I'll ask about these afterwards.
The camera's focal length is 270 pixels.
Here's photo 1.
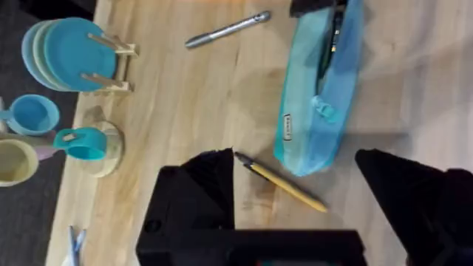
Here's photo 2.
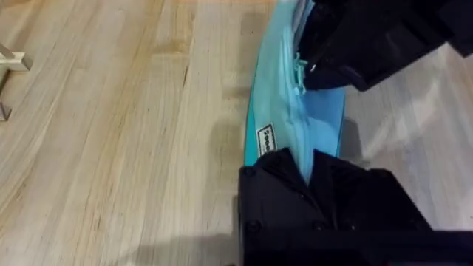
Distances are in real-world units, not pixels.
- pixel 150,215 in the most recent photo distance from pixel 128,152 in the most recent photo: 69 mm
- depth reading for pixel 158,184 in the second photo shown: 258 mm
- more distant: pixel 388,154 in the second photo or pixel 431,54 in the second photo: pixel 431,54 in the second photo
